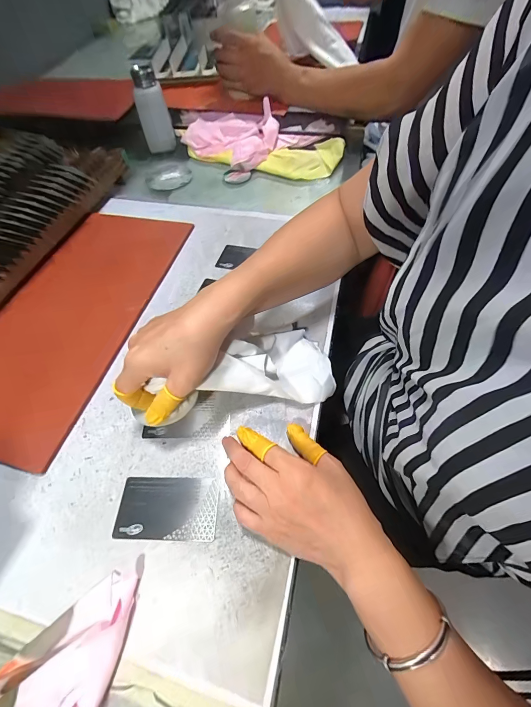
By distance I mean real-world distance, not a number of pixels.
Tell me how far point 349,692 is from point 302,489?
90.7 cm

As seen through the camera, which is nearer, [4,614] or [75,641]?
[75,641]

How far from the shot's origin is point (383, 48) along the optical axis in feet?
3.685

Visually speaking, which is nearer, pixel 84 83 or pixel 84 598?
pixel 84 598

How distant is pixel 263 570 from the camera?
0.249 meters

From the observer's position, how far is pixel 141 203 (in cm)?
55.2

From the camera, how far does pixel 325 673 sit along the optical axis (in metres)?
0.791

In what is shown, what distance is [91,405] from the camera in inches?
13.40

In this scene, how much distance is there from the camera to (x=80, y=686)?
214 mm

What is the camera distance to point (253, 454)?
269mm

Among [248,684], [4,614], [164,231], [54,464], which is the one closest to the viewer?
[248,684]

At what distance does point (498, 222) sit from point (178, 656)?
345mm

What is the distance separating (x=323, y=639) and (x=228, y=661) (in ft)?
2.769

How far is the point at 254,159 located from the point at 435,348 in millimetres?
518

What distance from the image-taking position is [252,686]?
0.216 m

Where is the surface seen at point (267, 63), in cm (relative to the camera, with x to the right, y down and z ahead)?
(0.4, -56.9, 61.8)

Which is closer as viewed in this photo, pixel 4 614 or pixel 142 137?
pixel 4 614

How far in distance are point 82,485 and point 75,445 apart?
0.042 metres

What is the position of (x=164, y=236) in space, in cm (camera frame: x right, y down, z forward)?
(-16.1, -18.6, 50.0)

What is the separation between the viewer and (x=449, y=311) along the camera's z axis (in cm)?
19.3

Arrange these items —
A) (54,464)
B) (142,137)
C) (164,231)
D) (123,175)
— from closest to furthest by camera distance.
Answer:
(54,464)
(164,231)
(123,175)
(142,137)

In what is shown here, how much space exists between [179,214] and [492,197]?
470 mm

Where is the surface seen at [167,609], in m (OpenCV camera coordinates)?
(-0.075, 0.196, 0.241)
